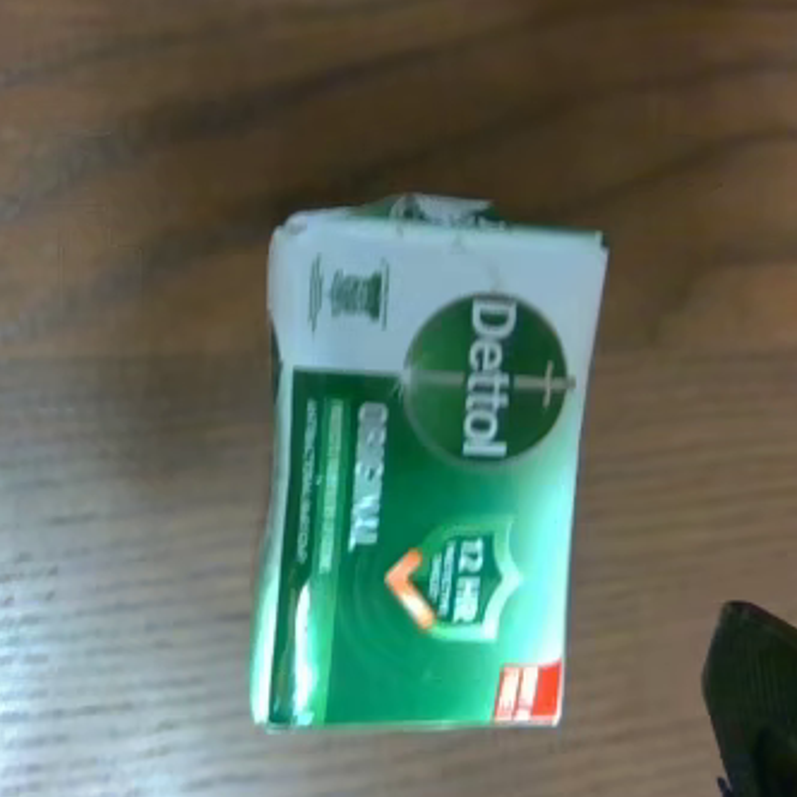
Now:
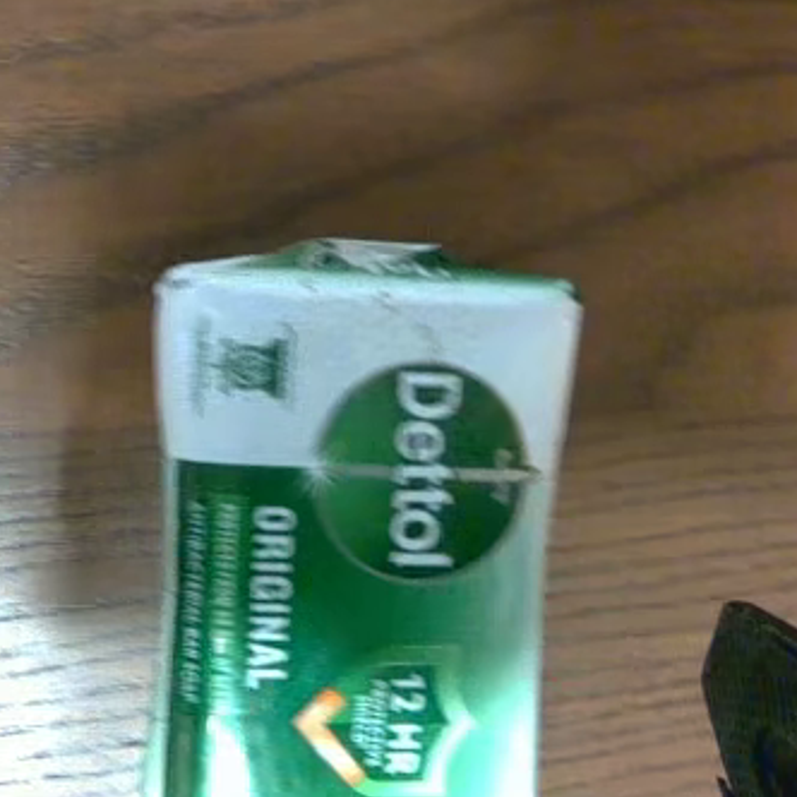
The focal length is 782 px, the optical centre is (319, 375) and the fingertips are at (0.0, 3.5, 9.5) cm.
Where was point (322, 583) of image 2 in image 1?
[407, 466]
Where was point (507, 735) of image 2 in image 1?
[545, 589]
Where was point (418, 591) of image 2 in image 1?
[481, 473]
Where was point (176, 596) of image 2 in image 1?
[290, 476]
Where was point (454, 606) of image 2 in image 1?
[509, 485]
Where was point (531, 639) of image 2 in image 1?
[566, 512]
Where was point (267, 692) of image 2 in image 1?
[362, 554]
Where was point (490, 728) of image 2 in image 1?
[533, 583]
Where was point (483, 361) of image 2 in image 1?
[535, 292]
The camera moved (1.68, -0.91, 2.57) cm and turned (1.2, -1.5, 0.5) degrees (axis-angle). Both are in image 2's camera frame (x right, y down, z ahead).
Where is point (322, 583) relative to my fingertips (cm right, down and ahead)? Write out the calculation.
In image 1: (407, 466)
Lens distortion: small
Without the rotation = (407, 466) rotated by (-1.2, 1.5, -0.5) degrees = (429, 482)
Parallax in x = 429 - 322 = 107 px
Pixels from centre = 429 - 319 = 110 px
Depth = (focal length * move right - pixels from centre * move ahead) / parallax = (782 * 1.68 - 110 * 2.57) / 107 = (1313.76 - 282.7) / 107 = 1031.06 / 107 = 9.6 cm
Right of the camera = (x - centre x) * depth / focal length = (322 - 319) * 9.6 / 782 = 0.0 cm
Down from the camera = (y - centre y) * depth / focal length = (583 - 375) * 9.6 / 782 = 2.6 cm
Offset = (right, down, depth) - fingertips = (0.0, 2.6, 9.6) - (0.0, 3.5, 9.5) = (0.0, -0.9, 0.1) cm
If I closed now, would that point be between the fingertips? maybe
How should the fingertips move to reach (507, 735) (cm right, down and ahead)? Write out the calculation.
In image 1: (545, 589)
Lens distortion: small
Without the rotation = (545, 589) rotated by (-1.2, 1.5, -0.5) degrees = (571, 606)
Parallax in y = 606 - 735 = -129 px
Pixels from centre = 606 - 375 = 231 px
Depth = (focal length * move down - pixels from centre * move ahead) / parallax = (782 * (-0.91) - 231 * 2.57) / (-129) = (-711.62 - 593.67) / (-129) = -1305.29 / (-129) = 10.1 cm
Right of the camera = (x - centre x) * depth / focal length = (507 - 319) * 10.1 / 782 = 2.4 cm
Down from the camera = (y - centre y) * depth / focal length = (735 - 375) * 10.1 / 782 = 4.6 cm
Offset = (right, down, depth) - fingertips = (2.4, 4.6, 10.1) - (0.0, 3.5, 9.5) = (2.4, 1.1, 0.6) cm
If I closed now, would that point be between the fingertips? maybe
